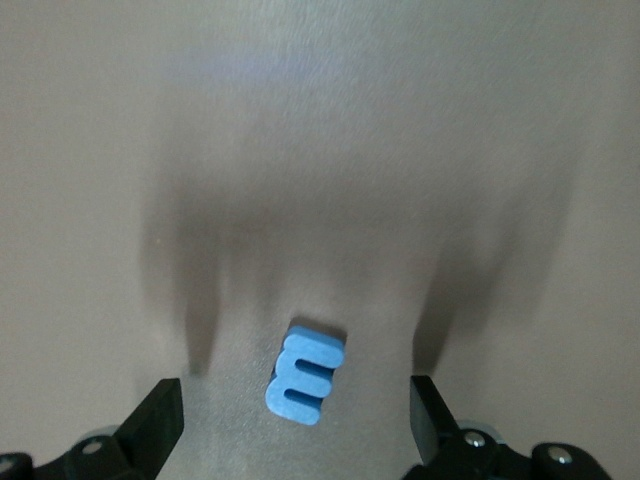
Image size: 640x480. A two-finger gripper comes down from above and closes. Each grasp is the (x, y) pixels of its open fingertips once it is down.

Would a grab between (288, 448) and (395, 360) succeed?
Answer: No

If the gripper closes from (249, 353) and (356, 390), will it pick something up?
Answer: Yes

